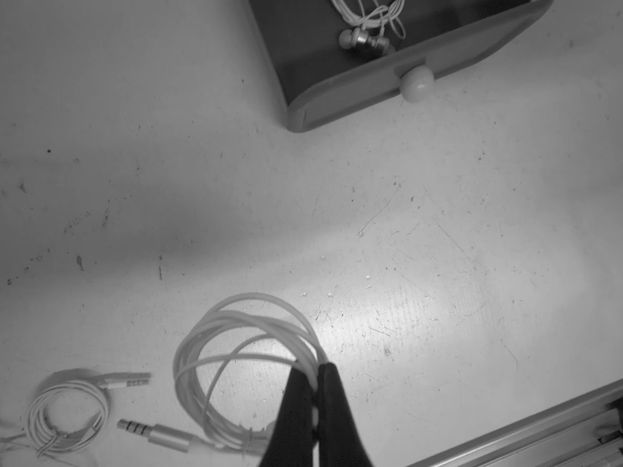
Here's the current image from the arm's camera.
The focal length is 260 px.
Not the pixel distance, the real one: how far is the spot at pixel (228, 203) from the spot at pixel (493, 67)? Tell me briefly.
~26.5 cm
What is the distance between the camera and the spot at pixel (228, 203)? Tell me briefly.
Around 21.2 cm.
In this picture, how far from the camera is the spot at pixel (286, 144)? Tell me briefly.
Depth: 21.5 cm.
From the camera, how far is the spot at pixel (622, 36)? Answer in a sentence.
The depth is 24.6 cm.
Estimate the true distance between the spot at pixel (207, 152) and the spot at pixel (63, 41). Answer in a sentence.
It's about 12.3 cm.
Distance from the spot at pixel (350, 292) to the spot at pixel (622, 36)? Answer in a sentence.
My estimate is 36.5 cm.
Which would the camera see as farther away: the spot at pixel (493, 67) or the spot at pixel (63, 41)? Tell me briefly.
The spot at pixel (493, 67).
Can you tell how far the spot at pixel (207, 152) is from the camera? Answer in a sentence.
It's 20.9 cm away.
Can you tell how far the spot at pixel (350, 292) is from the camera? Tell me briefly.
Maybe 22.5 cm.
